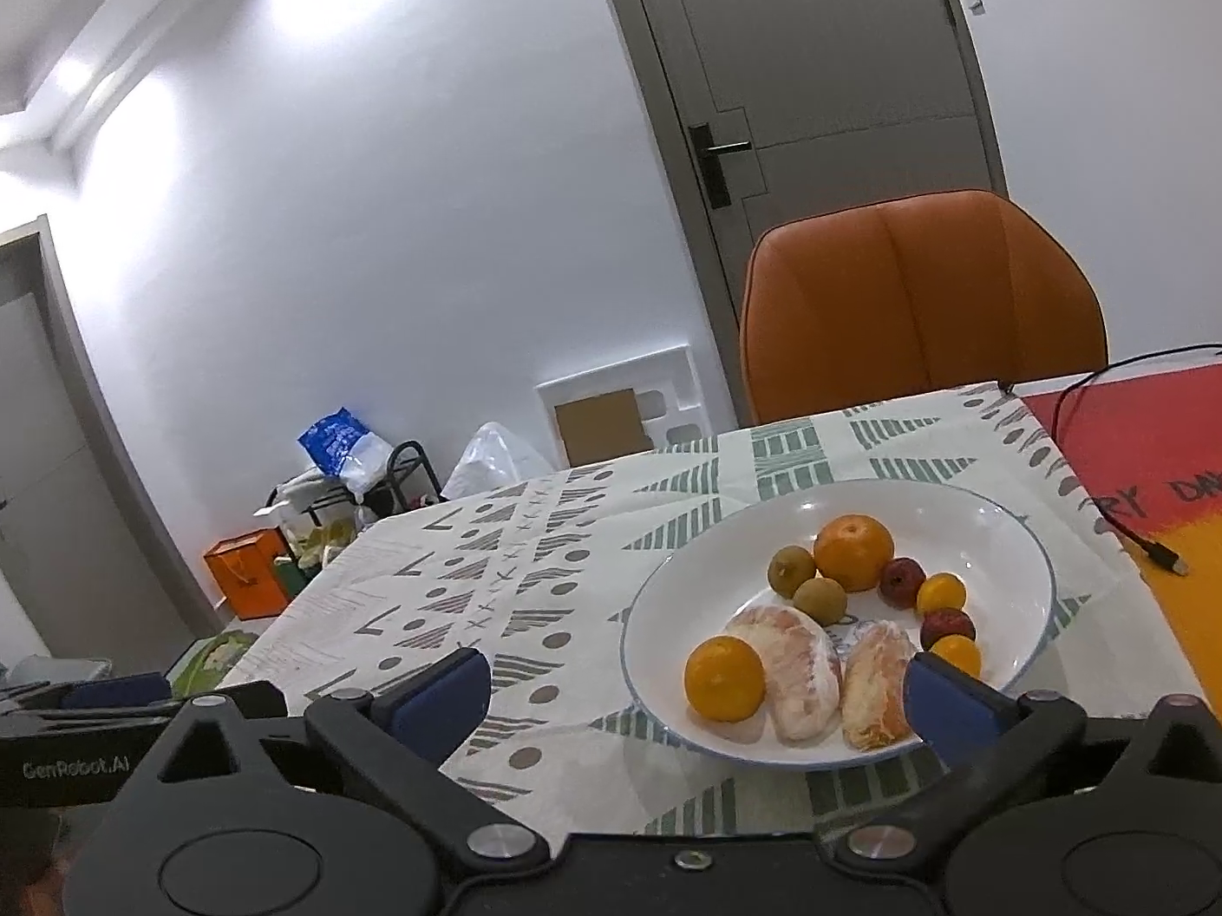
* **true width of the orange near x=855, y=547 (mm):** 39
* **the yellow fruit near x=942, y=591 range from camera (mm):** 296
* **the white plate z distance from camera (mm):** 336
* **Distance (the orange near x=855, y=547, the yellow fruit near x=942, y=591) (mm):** 53
